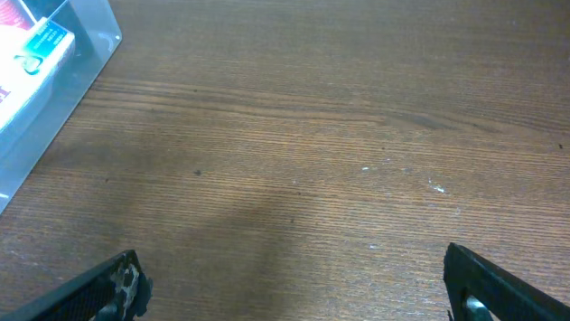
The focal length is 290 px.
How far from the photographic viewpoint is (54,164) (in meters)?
0.221

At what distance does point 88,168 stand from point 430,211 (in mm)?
256

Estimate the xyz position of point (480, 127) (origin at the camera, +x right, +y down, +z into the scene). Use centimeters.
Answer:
(17.0, -2.9, 25.5)

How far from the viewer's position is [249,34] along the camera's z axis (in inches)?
12.39

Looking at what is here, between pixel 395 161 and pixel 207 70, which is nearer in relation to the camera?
pixel 395 161

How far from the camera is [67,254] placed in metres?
0.186

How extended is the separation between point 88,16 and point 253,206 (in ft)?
0.718

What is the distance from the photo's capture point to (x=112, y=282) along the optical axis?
0.074 meters

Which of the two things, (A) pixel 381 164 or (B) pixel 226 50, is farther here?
(B) pixel 226 50

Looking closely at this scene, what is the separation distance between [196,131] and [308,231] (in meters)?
0.122

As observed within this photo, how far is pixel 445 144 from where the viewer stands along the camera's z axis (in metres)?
0.244

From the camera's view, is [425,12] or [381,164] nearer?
[381,164]

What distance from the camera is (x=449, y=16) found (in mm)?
348

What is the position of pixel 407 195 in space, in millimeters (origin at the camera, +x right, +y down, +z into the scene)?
(90, 26, 217)

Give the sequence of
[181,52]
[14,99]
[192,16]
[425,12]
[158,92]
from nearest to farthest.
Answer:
1. [14,99]
2. [158,92]
3. [181,52]
4. [192,16]
5. [425,12]

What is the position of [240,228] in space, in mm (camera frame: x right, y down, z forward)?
(-30, 46, 199)

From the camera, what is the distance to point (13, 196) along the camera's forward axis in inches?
8.08

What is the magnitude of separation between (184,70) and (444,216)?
257 mm

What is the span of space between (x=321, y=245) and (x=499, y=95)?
0.230 metres

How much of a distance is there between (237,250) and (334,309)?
7.0cm

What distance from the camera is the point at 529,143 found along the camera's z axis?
0.813 ft

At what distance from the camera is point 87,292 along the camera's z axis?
2.62 inches

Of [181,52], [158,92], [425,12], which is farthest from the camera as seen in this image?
[425,12]
